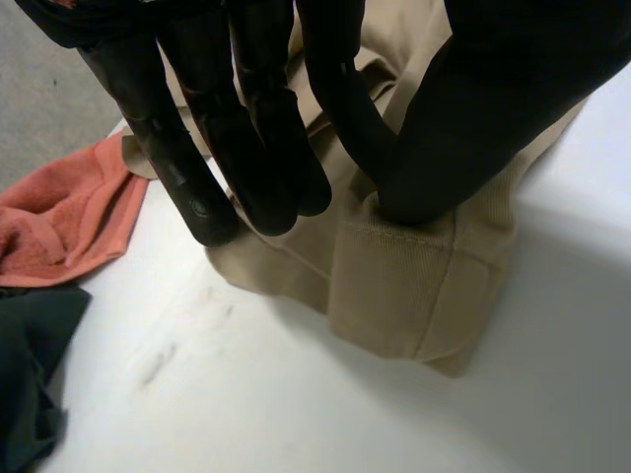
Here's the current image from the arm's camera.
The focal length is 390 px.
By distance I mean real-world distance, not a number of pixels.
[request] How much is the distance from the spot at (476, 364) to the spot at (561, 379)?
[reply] roughly 0.8 inches
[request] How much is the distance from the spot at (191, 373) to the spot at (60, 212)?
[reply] roughly 10.4 inches
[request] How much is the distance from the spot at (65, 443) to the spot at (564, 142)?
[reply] roughly 10.8 inches
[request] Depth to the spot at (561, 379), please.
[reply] roughly 3.8 inches
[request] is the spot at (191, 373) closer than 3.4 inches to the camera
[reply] no
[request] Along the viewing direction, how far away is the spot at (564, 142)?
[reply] roughly 5.1 inches
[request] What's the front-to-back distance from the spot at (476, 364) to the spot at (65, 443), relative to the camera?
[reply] roughly 3.9 inches
